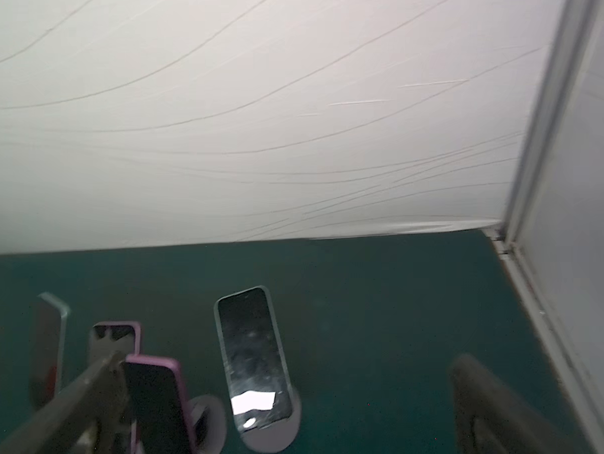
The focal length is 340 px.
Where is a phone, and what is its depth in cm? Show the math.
Location: (254, 359)
Opposite edges: (223, 364), (282, 353)
Size in pixels = √((282 − 223)² + (364 − 353)²) = 60 px
True size ≈ 7.5 cm
Depth = focal length × true size / size in pixels = 340 × 7.5 / 60 = 42.5 cm
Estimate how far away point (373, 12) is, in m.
0.44
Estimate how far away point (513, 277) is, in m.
0.55
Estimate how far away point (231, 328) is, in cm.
43.1
